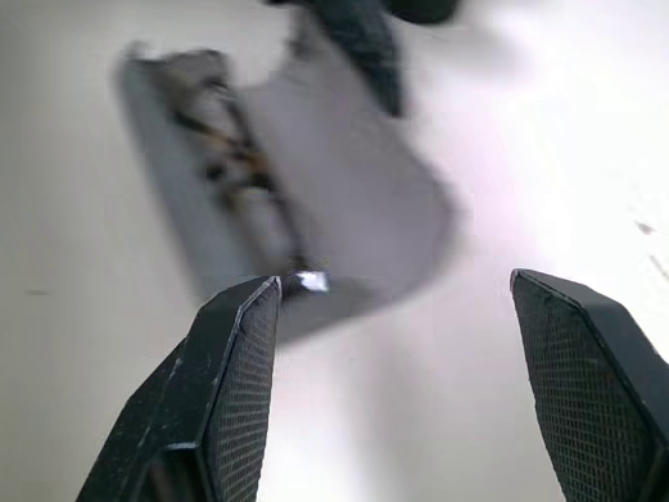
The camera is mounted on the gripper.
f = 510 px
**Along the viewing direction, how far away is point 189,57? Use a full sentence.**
The distance from the camera to point 189,57 is 9.9 in.

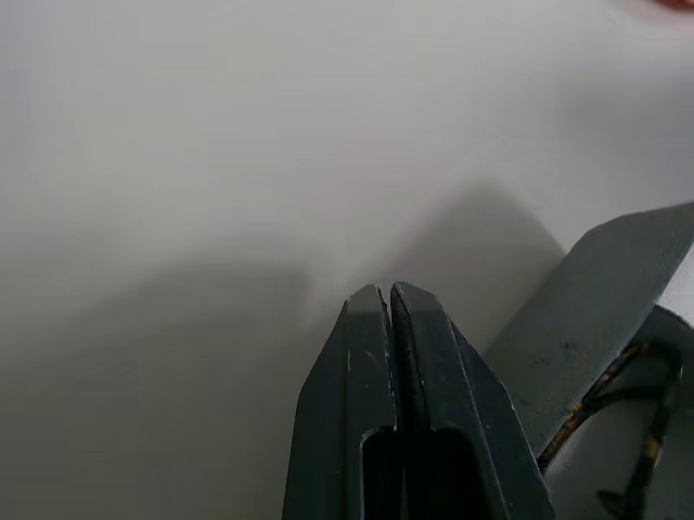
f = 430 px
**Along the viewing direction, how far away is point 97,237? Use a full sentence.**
The distance from the camera to point 97,237 is 3.8 in.

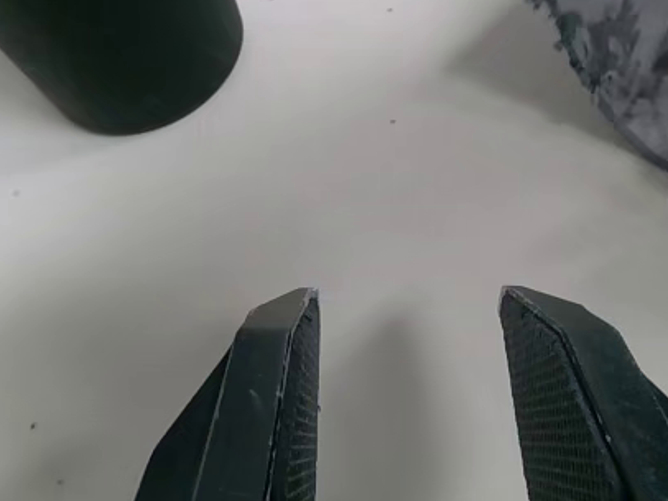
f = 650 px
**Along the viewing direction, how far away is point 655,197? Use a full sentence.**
The distance from the camera to point 655,197 is 5.4 in.

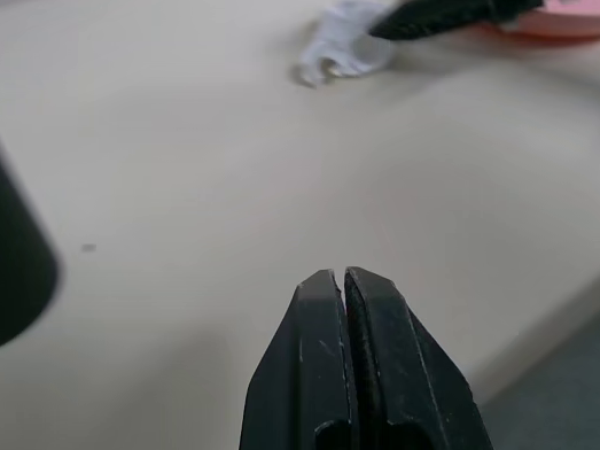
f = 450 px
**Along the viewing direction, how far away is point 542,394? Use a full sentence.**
The distance from the camera to point 542,394 is 5.3 in.

